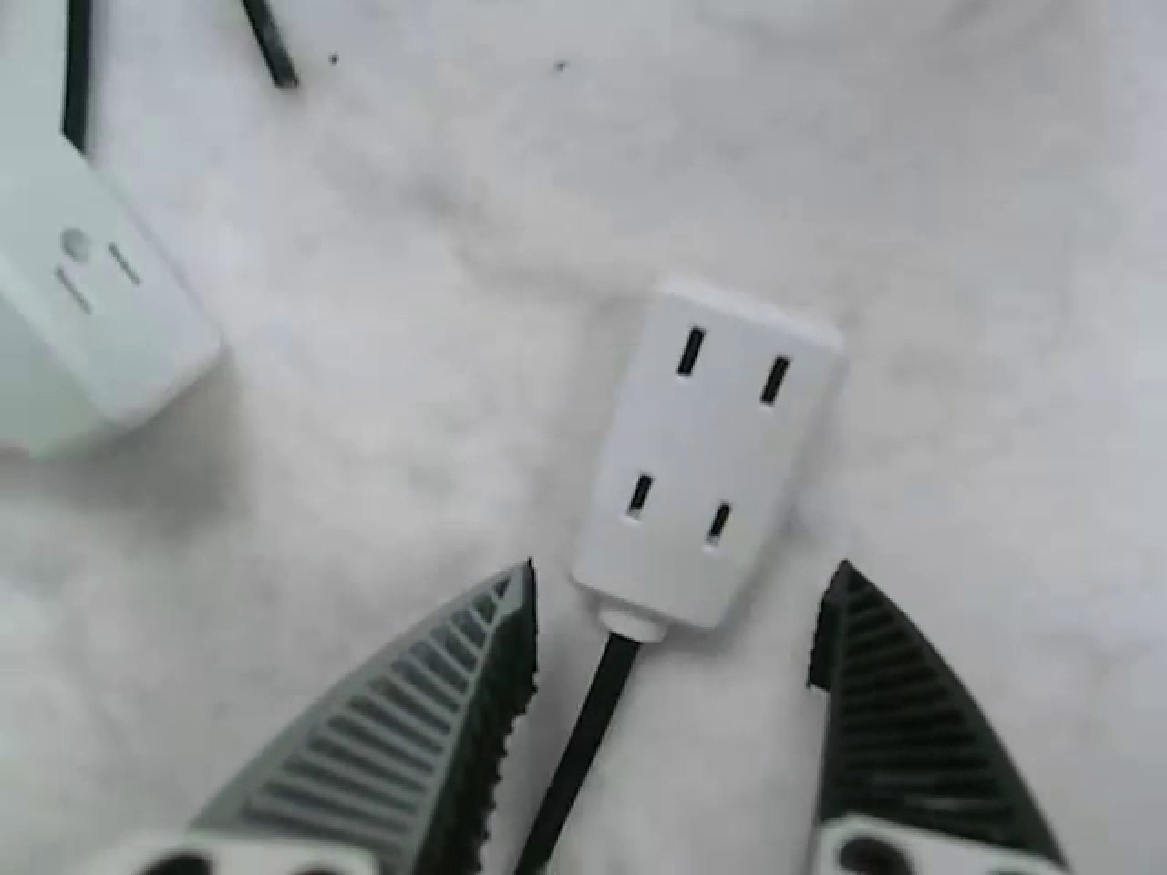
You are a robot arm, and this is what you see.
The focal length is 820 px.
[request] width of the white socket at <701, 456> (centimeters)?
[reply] My estimate is 2.8 cm.
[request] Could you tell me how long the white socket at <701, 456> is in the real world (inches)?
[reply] around 2.0 in
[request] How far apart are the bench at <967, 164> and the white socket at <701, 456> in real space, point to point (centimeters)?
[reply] It's about 5.9 cm.
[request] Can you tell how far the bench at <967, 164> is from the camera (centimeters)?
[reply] 12.4 cm or so.
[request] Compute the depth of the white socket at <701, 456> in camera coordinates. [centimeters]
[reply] 12.0 cm or so.
